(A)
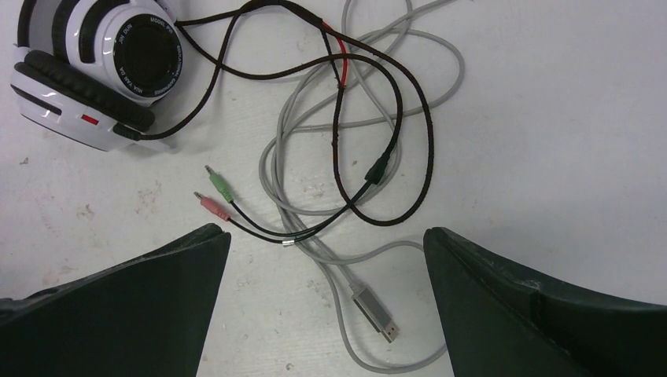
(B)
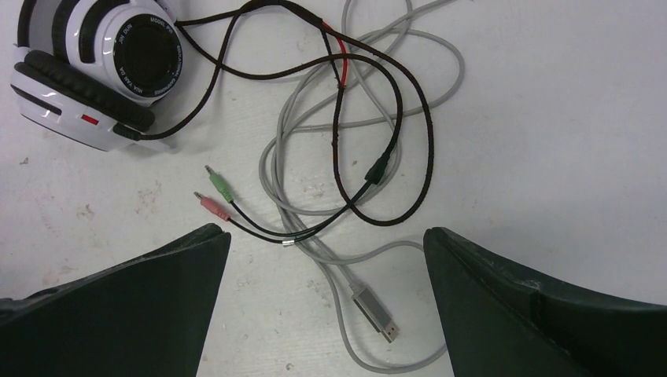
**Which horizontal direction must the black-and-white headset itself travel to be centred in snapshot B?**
right

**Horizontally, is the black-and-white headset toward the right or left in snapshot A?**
left

